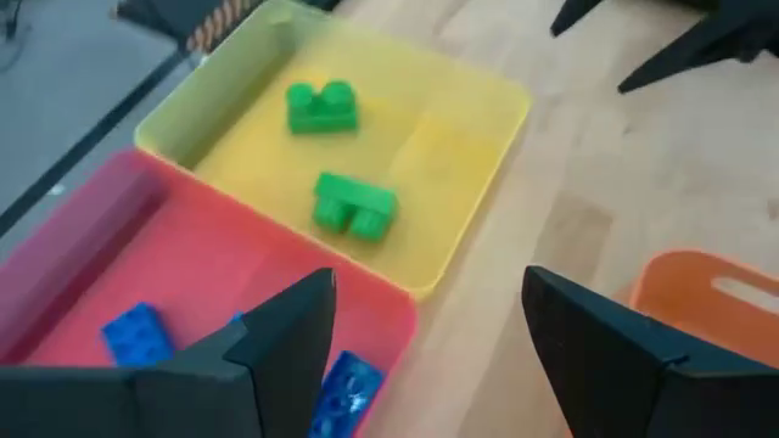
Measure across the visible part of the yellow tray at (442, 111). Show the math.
Physical size ≈ 25.4 cm
Edges: (213, 53), (480, 199)
Apparent size = √((480 - 213)² + (199 - 53)²) = 304 px
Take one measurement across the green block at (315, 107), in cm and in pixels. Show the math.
Physical size ≈ 5.9 cm
Edges: (288, 109), (356, 105)
Apparent size = √((356 - 288)² + (109 - 105)²) = 68 px
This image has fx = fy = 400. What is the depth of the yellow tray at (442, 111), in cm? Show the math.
Depth = focal length × physical size / apparent size = 400 × 25.4 / 304 = 33.4 cm
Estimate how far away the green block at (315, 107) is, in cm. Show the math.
Depth = focal length × physical size / apparent size = 400 × 5.9 / 68 = 34.7 cm
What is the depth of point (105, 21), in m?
1.710
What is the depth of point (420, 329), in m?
0.288
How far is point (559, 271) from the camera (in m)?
0.304
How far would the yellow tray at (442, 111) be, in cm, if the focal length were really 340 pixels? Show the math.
Depth = focal length × physical size / apparent size = 340 × 25.4 / 304 = 28.4 cm
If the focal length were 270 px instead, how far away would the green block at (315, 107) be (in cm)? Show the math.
Depth = focal length × physical size / apparent size = 270 × 5.9 / 68 = 23.4 cm
